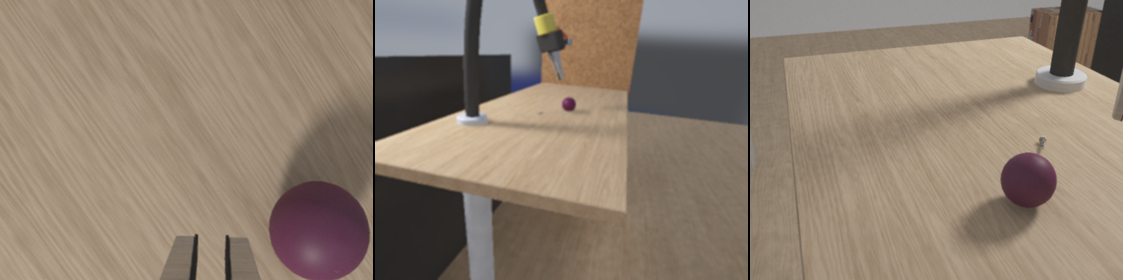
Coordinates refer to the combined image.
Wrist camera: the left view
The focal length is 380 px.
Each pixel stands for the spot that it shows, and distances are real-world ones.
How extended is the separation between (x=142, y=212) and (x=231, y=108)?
8.6 cm

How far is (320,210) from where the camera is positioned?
197mm

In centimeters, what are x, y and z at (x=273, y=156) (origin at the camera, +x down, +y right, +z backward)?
(1.1, 5.7, -24.7)

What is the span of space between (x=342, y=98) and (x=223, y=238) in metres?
0.121

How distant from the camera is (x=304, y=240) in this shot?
0.643ft

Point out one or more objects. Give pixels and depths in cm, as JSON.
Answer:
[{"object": "ball", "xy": [319, 231], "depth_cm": 19.3}]

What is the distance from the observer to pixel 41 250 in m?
0.237

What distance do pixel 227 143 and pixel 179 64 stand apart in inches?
2.29

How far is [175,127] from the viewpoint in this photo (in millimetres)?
243

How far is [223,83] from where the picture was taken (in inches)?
9.65

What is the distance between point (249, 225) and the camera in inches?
9.68

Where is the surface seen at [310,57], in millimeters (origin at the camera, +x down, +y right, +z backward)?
(-55, 82, -249)

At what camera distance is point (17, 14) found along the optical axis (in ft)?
0.778

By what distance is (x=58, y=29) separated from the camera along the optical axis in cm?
23.9
